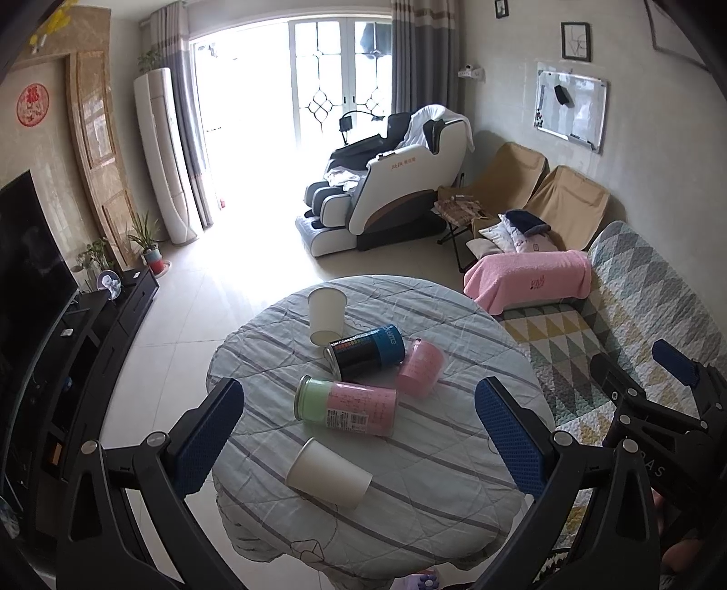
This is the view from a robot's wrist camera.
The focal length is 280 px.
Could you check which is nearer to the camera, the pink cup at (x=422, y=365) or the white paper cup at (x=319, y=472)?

the white paper cup

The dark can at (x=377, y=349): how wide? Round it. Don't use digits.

six centimetres

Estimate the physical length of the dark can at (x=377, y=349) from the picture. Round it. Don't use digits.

twelve centimetres

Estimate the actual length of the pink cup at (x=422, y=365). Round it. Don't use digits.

eight centimetres

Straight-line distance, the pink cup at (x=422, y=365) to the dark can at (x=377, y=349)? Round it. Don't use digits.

seven centimetres

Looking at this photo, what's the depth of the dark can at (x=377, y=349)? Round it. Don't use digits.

forty-one centimetres

